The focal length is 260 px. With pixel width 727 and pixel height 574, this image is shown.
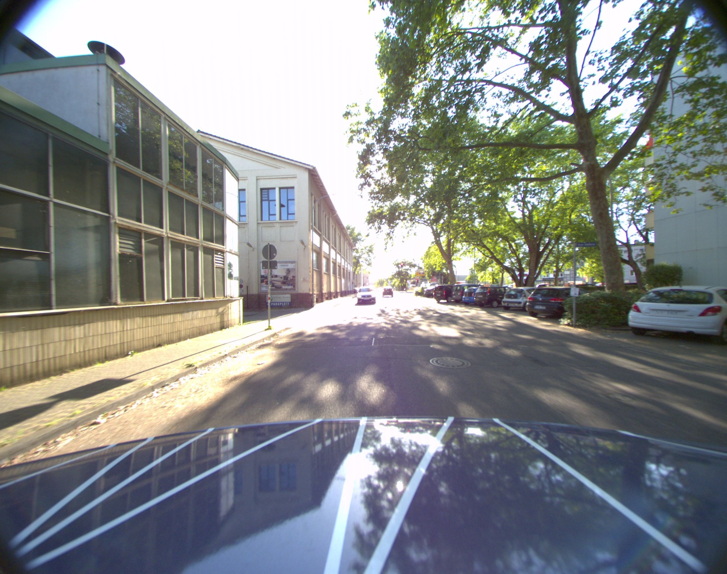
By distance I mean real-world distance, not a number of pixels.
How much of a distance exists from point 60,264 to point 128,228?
1.39m

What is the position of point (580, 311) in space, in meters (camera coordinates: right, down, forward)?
(7.97, 0.82, 9.45)

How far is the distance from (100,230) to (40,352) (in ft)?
8.23

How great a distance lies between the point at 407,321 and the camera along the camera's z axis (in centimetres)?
1324

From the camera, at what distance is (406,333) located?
968 cm

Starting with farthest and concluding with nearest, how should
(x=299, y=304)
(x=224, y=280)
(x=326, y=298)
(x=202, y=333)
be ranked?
(x=326, y=298) > (x=299, y=304) > (x=224, y=280) > (x=202, y=333)

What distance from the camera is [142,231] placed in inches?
242

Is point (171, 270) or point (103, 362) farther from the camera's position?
point (171, 270)

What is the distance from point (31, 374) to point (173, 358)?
2110mm

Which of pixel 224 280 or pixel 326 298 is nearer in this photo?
pixel 224 280

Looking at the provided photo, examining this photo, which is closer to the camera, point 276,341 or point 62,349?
point 62,349

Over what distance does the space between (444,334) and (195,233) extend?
9138 millimetres

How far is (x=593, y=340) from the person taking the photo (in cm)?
840

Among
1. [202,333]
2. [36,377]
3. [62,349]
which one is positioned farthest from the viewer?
[202,333]

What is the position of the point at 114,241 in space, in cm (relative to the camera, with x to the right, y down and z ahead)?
(-542, -106, 553)

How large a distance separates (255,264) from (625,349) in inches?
841

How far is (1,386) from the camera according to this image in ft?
12.3

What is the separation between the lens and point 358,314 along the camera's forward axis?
15.8m

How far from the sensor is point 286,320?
13997 millimetres

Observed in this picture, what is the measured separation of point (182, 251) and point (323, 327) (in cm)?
598

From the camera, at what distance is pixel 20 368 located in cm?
396

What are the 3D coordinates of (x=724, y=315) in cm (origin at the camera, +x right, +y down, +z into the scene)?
(914, 64, 650)

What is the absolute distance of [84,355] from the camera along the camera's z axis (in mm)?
4844
